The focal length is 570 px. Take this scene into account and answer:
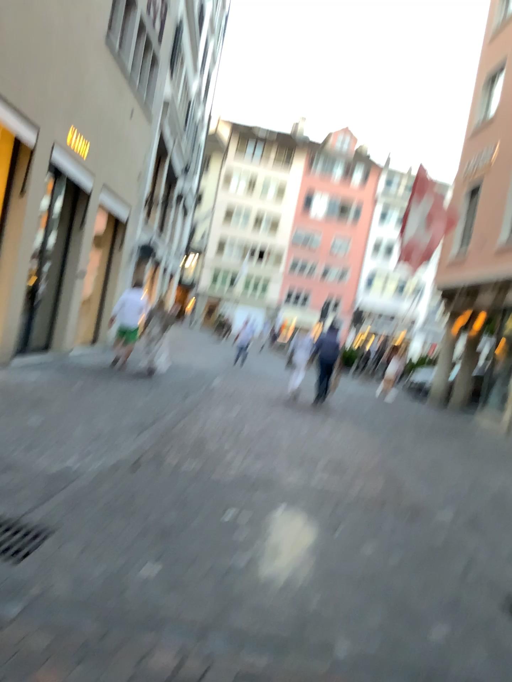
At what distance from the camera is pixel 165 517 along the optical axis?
312 cm

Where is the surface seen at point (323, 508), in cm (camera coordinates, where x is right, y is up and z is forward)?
(40, -104, 337)

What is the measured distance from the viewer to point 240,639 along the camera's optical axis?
7.52ft

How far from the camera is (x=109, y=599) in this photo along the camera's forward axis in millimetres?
2256

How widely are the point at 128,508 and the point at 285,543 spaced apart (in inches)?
36.0

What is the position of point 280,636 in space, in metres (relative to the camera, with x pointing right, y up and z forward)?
(0.10, -1.22, 2.27)

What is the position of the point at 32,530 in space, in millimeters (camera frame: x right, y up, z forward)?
(-1143, -1008, 2902)

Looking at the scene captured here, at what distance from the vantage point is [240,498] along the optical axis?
3.44 m

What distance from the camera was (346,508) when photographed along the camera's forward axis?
3393mm

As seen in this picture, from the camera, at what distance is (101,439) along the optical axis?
425 centimetres

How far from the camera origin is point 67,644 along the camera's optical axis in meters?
2.34

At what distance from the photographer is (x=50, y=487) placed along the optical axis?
11.4 feet

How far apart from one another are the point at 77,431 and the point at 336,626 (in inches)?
105

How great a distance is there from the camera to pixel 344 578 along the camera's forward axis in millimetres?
2664
